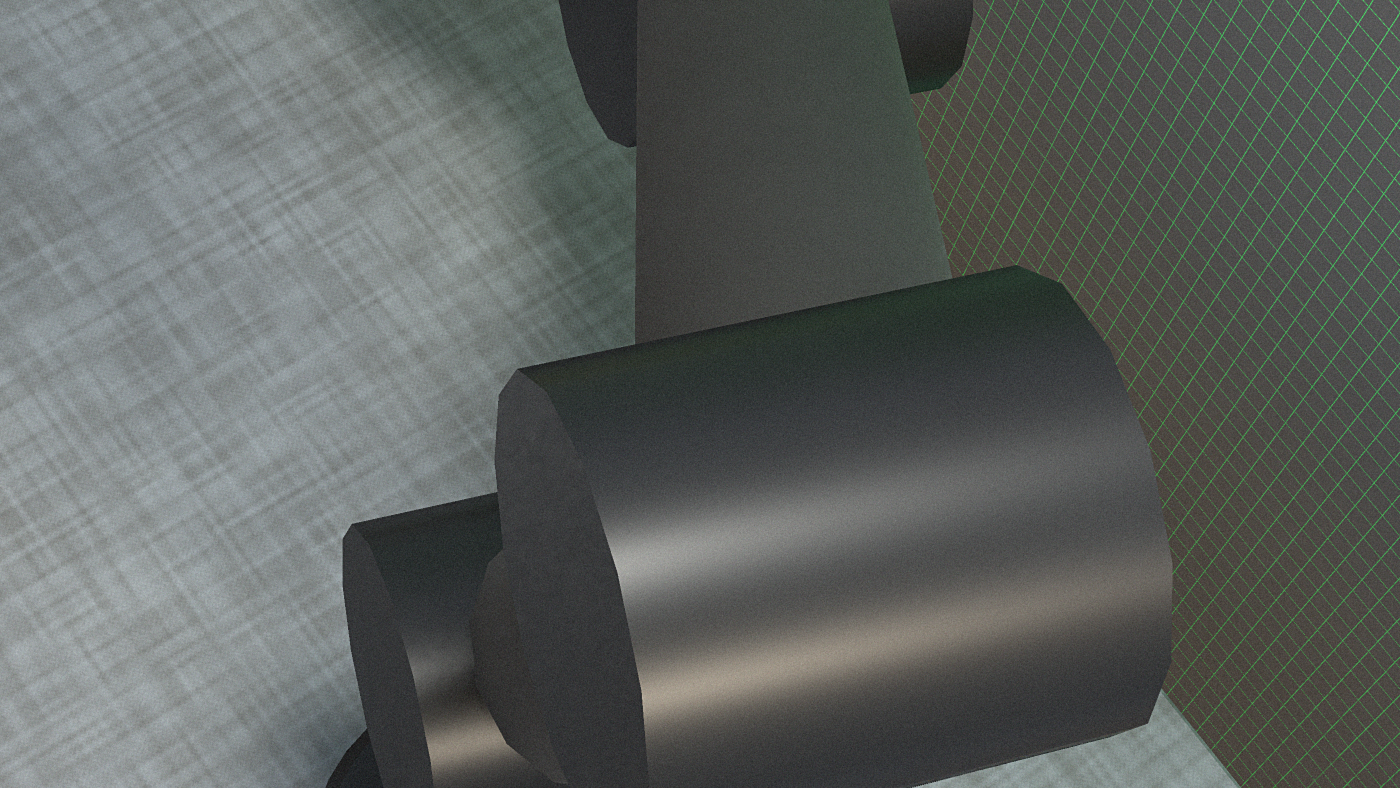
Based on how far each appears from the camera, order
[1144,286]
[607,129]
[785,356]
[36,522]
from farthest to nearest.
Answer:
[1144,286], [36,522], [607,129], [785,356]

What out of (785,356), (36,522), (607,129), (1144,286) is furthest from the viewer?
(1144,286)

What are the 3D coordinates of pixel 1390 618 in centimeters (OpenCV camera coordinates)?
(21.3, 6.9, 95.1)

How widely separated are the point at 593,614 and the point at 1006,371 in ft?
0.251

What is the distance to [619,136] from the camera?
817mm

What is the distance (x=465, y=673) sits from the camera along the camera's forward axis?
666 mm

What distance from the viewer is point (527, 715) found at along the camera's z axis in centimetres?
63.4

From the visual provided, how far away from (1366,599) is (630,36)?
0.321 m

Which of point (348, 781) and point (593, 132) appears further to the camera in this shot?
point (593, 132)

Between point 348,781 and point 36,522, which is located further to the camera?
point 36,522

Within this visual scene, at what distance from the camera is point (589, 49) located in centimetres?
82.8

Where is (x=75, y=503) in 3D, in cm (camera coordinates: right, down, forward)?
(-18.4, 3.2, 90.7)

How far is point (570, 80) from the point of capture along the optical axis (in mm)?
1000

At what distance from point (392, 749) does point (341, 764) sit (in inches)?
5.67

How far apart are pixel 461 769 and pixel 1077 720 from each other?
0.654ft

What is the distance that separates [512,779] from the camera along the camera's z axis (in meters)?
0.673

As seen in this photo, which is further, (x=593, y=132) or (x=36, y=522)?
(x=593, y=132)

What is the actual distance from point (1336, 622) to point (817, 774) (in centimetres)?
52.1

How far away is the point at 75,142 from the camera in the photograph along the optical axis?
3.153 feet

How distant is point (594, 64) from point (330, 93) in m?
0.181

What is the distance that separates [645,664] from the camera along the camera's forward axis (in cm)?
46.8

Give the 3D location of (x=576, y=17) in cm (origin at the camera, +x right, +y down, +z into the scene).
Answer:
(-3.3, -10.2, 83.4)

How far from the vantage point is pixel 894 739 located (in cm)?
49.0
